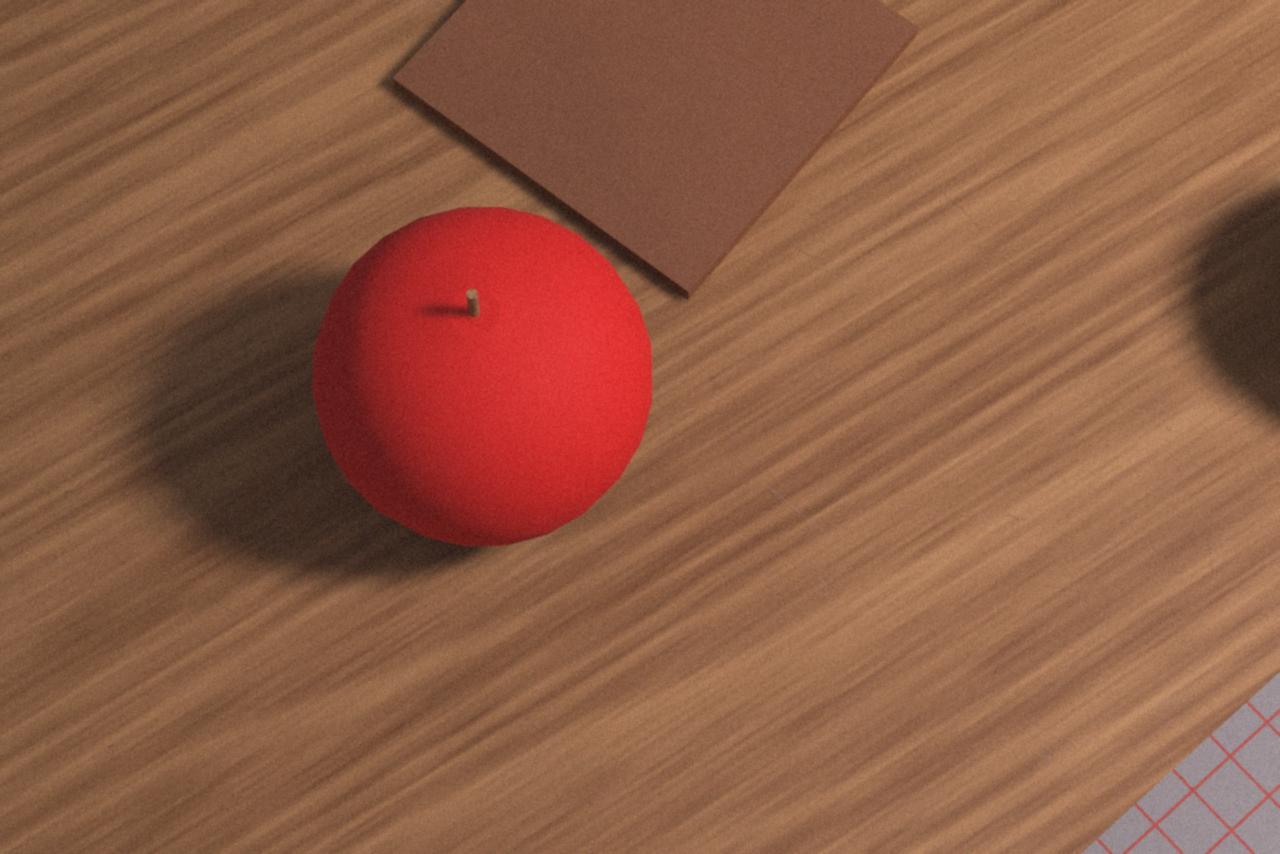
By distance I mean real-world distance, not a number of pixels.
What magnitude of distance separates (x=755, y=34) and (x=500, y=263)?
0.447ft

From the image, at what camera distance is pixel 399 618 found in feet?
1.961

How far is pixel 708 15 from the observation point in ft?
2.146

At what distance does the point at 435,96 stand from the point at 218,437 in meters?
0.109

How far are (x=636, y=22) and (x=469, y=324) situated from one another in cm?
14.3

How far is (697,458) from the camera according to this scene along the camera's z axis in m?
0.614

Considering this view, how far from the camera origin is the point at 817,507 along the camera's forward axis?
0.609 m

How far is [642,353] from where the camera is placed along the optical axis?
568 mm

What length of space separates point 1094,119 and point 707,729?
198 mm

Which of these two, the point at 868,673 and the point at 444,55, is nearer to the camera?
the point at 868,673

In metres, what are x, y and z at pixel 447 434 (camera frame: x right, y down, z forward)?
(-0.043, 0.002, 0.544)

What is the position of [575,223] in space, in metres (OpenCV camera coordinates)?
(-0.017, -0.053, 0.637)

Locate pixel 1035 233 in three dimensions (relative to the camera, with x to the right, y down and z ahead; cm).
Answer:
(10.4, -5.1, 63.7)

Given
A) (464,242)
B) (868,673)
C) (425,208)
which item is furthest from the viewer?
(425,208)

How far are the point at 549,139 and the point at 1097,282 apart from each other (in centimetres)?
14.8

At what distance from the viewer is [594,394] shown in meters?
0.552

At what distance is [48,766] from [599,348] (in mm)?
169

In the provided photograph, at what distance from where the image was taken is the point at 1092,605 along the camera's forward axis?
60.0 cm

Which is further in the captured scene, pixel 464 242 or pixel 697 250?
pixel 697 250

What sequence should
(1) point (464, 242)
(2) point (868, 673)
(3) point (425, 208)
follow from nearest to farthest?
(1) point (464, 242) < (2) point (868, 673) < (3) point (425, 208)

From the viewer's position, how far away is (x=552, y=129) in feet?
2.104

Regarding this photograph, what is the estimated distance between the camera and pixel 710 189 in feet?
2.084

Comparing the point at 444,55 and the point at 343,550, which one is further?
the point at 444,55
